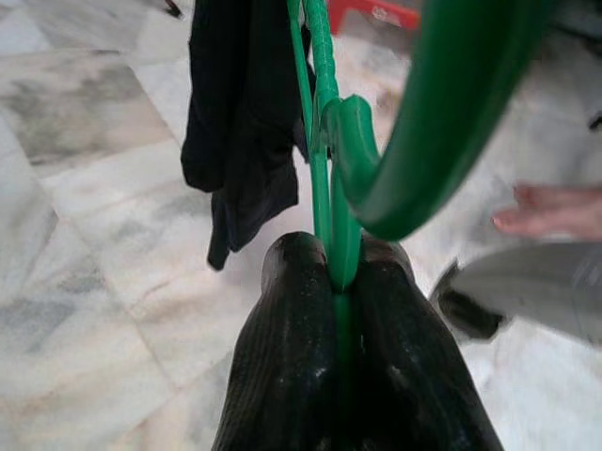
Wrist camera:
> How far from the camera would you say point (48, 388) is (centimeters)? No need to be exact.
approx. 71 cm
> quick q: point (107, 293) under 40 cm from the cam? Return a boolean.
false
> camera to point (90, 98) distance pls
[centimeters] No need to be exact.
approx. 90 cm
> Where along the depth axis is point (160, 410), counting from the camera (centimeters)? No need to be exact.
approx. 72 cm
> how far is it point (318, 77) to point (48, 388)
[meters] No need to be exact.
approx. 0.86 m
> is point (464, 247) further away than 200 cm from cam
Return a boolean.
false
